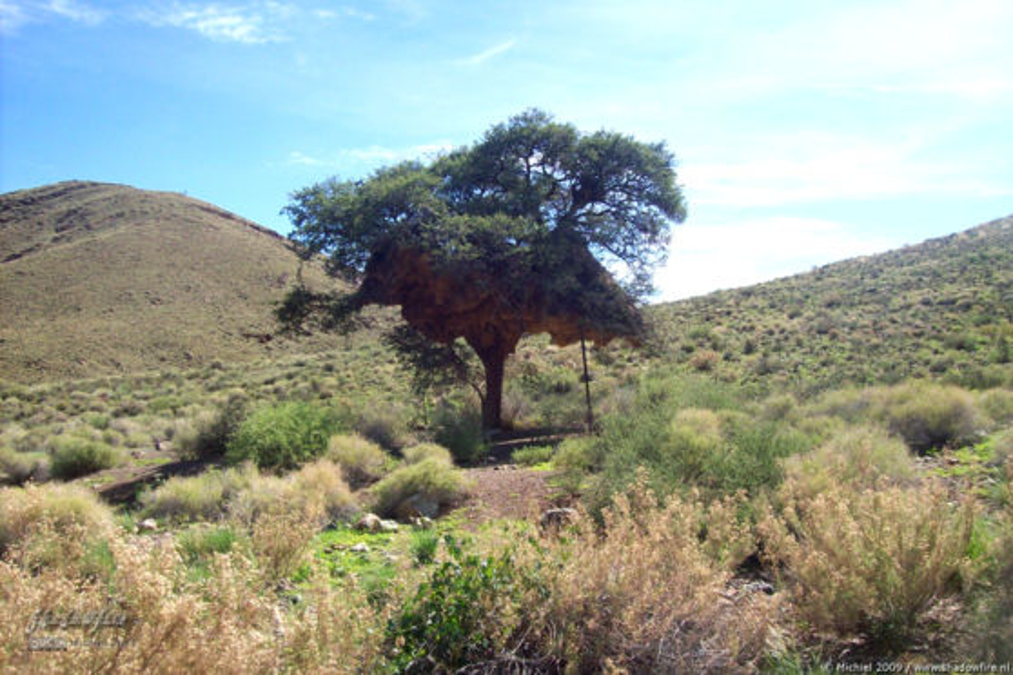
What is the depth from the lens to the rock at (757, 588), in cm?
509.4
